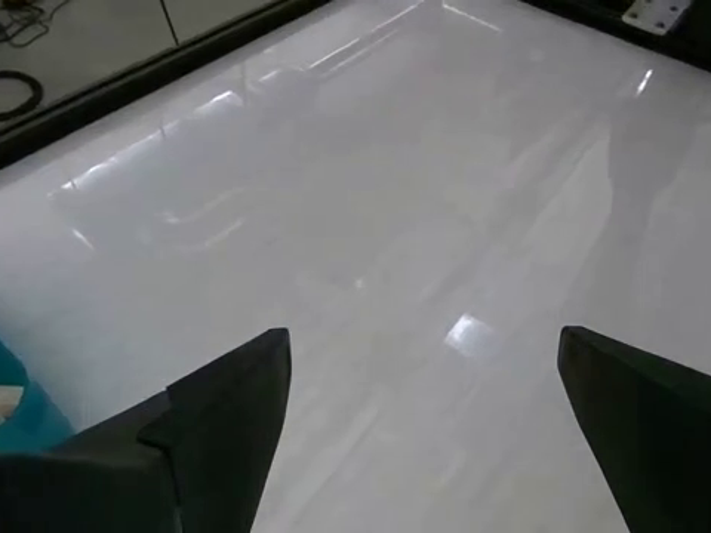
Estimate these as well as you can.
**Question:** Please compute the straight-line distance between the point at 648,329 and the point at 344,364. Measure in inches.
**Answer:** 7.7 in.

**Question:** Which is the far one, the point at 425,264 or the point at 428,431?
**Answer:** The point at 425,264.

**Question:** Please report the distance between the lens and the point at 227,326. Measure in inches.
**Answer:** 11.4 in.

